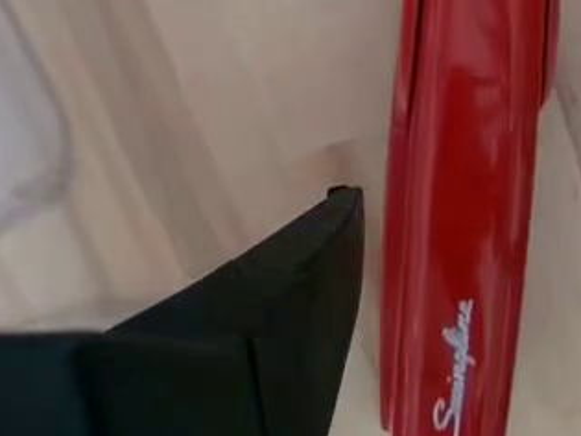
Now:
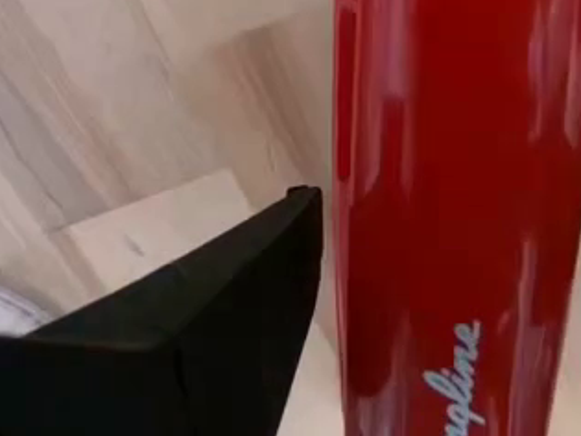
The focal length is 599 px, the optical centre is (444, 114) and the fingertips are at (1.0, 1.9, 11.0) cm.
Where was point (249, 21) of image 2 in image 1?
[331, 139]
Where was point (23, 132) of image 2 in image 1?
[183, 208]
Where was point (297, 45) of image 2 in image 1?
[361, 156]
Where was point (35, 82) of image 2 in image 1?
[197, 176]
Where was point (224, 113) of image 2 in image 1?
[311, 197]
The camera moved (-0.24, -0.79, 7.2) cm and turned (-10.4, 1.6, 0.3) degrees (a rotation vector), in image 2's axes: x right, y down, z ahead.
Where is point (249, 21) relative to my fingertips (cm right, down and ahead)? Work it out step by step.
Same point in image 1: (331, 139)
Lens distortion: small
Without the rotation = (331, 139) rotated by (10.4, -1.6, -0.3) degrees = (312, 30)
Shift in x = 312 - 249 = 63 px
Pixels from centre = 312 - 444 = -132 px
Depth = (focal length * move right - pixels from centre * move ahead) / shift = (599 * (-0.24) - (-132) * 7.2) / 63 = (-143.76 - (-950.4)) / 63 = 806.64 / 63 = 12.8 cm
Right of the camera = (x - centre x) * depth / focal length = (249 - 444) * 12.8 / 599 = -4.2 cm
Down from the camera = (y - centre y) * depth / focal length = (21 - 114) * 12.8 / 599 = -2.0 cm
From the fingertips = (right, down, depth) - fingertips = (-4.2, -2.0, 12.8) - (1.0, 1.9, 11.0) = (-5.2, -3.9, 1.8) cm
Between the fingers? no
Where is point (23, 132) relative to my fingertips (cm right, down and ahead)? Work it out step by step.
Same point in image 1: (183, 208)
Lens distortion: small
Without the rotation = (183, 208) rotated by (10.4, -1.6, -0.3) degrees = (166, 100)
Shift in x = 166 - 23 = 143 px
Pixels from centre = 166 - 444 = -278 px
Depth = (focal length * move right - pixels from centre * move ahead) / shift = (599 * (-0.24) - (-278) * 7.2) / 143 = (-143.76 - (-2001.6)) / 143 = 1857.84 / 143 = 13.0 cm
Right of the camera ≈ -9.3 cm
Down from the camera ≈ 0.4 cm
From the fingertips = (right, down, depth) - fingertips = (-9.3, 0.4, 13.0) - (1.0, 1.9, 11.0) = (-10.3, -1.5, 2.0) cm
Between the fingers? no
